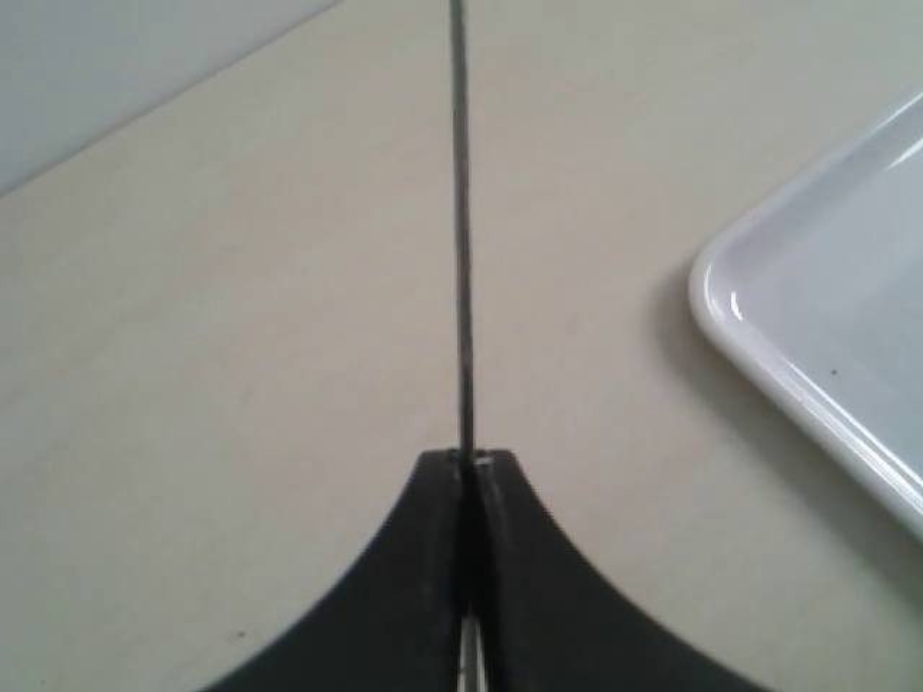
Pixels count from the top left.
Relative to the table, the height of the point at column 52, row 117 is 0.019 m.
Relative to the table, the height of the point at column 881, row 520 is 0.000 m.
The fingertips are 0.120 m off the table.
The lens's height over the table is 0.240 m.
